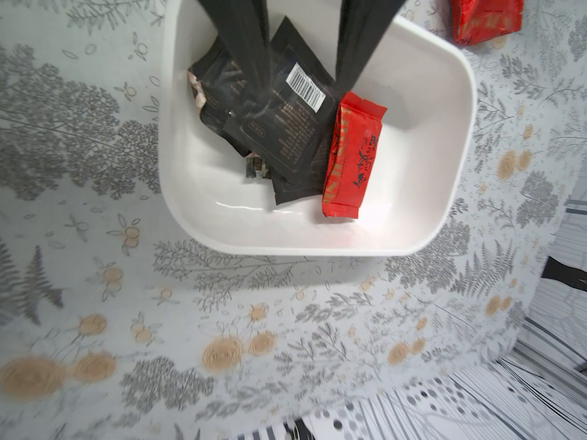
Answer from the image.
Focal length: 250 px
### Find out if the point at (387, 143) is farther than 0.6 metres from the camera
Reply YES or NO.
NO.

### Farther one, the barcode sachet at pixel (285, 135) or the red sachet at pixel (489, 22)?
It's the red sachet.

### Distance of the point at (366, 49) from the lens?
It's 0.07 metres away.

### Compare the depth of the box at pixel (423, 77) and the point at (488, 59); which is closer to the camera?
The closer one is the box at pixel (423, 77).

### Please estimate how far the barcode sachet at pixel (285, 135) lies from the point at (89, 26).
That's roughly 0.14 metres.

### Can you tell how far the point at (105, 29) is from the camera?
Close to 0.17 metres.

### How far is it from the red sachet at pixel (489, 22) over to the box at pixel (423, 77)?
0.11 metres or so.

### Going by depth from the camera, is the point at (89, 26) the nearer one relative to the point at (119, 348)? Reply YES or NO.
YES.

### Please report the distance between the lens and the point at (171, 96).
Maybe 0.14 metres.

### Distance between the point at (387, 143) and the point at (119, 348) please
About 0.32 metres, straight-line.

